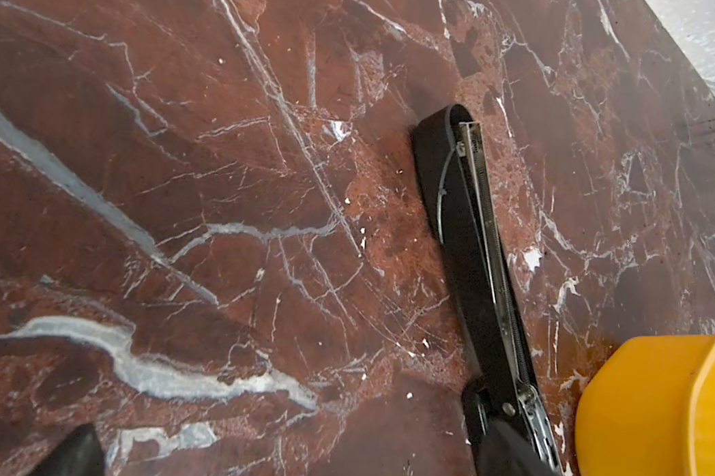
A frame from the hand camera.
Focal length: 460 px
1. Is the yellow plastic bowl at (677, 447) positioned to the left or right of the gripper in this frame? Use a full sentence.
Relative to my fingers, the yellow plastic bowl at (677, 447) is on my right.
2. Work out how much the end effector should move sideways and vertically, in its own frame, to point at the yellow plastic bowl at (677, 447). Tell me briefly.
You'd move 205 millimeters to the right and 134 millimeters down.
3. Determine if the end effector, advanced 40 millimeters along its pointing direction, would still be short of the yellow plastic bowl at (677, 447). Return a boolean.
True
